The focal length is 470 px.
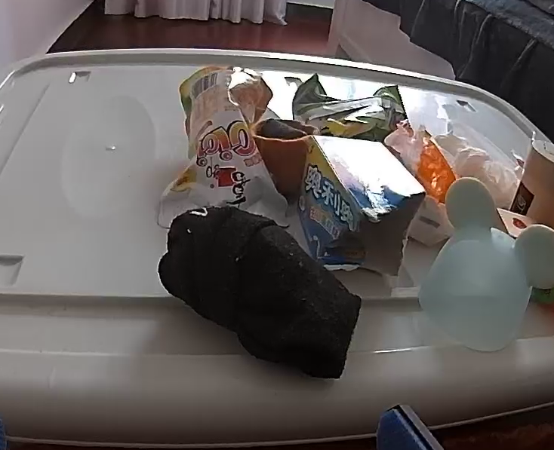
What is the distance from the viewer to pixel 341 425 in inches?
7.75

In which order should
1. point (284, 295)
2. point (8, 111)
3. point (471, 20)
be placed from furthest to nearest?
1. point (471, 20)
2. point (8, 111)
3. point (284, 295)

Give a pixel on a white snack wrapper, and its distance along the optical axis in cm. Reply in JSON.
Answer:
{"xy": [217, 152], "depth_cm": 28.7}

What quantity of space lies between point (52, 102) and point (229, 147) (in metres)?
0.21

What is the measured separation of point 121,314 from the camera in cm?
21.7

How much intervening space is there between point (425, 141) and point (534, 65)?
1.359 feet

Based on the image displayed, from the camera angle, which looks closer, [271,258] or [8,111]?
[271,258]

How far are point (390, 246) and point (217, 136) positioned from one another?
0.414 ft

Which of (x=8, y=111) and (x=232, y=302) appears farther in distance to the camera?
(x=8, y=111)

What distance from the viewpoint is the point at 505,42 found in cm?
64.1

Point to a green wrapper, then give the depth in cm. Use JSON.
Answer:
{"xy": [349, 107], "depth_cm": 37.5}

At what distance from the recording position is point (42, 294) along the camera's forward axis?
0.21 m

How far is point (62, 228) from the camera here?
25.8 cm

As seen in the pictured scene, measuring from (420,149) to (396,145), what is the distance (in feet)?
0.06

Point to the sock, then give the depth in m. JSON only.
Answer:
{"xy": [259, 295], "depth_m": 0.189}

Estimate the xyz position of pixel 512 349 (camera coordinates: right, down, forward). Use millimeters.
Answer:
(138, 65, 236)

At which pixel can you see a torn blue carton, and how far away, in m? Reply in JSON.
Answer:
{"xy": [349, 197], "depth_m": 0.232}

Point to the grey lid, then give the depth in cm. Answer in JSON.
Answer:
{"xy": [10, 220], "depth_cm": 25.5}

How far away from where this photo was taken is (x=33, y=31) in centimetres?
111.6

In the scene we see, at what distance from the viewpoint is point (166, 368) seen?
7.52 inches

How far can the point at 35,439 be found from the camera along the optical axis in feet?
0.56

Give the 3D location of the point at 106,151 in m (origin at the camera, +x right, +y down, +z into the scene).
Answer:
(-0.126, -0.058, 0.331)
